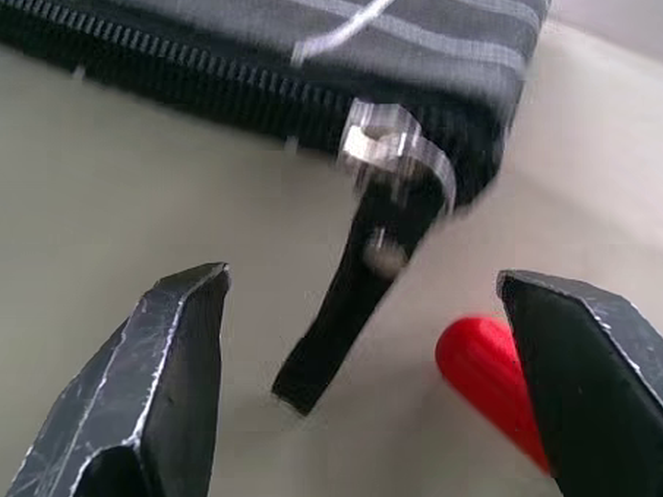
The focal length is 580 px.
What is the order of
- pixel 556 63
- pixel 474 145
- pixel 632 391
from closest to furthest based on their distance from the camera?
pixel 632 391, pixel 474 145, pixel 556 63

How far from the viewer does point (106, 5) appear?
4.26 inches

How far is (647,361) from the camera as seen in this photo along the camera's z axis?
0.067 metres

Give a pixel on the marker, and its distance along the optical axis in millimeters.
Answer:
(492, 376), 107 millimeters

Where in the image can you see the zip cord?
(350,310)

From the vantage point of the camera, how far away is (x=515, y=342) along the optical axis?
102mm

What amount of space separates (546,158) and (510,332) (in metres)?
0.056

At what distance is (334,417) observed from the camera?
0.374 ft

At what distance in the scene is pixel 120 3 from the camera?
0.108 m

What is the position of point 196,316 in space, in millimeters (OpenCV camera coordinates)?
(-18, 9, 79)

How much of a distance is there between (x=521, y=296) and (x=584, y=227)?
0.052 meters

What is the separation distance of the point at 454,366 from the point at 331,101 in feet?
0.180

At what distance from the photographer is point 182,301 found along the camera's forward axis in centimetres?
7.6

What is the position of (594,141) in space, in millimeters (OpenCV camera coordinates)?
(70, -29, 152)

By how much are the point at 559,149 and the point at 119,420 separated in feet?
0.427

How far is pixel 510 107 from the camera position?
9.6 cm

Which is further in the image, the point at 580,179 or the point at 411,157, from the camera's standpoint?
the point at 580,179

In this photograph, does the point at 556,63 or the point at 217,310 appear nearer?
the point at 217,310

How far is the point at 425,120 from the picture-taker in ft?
0.293
